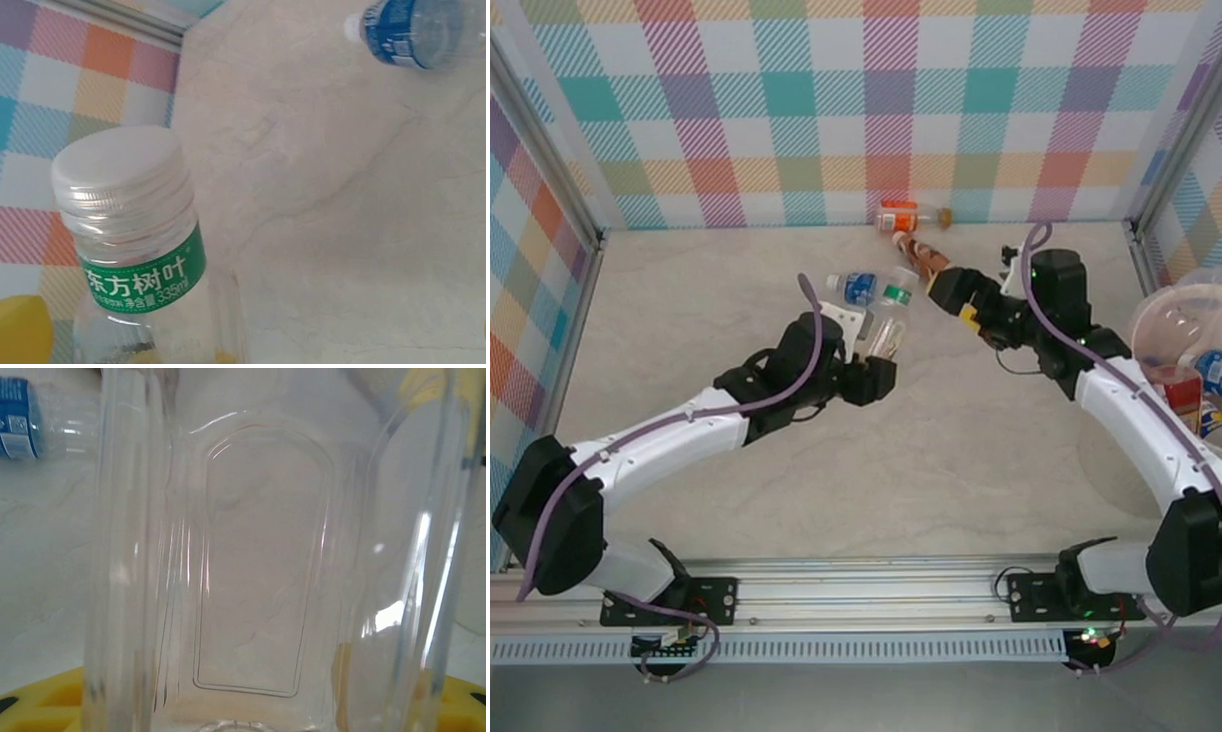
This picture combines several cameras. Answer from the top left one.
> In gripper terms, how much left/right and up/down until the tool tip points at the blue-labelled bottle @ (432, 21), in meters?
right by 0.126 m, up by 0.015 m
> From fingertips to the green-labelled bottle @ (131, 271), what's the distance, in meters?
~0.056 m
> Approach-axis distance from fingertips to the blue-labelled bottle @ (432, 21), please. In meters, please.
~0.268 m
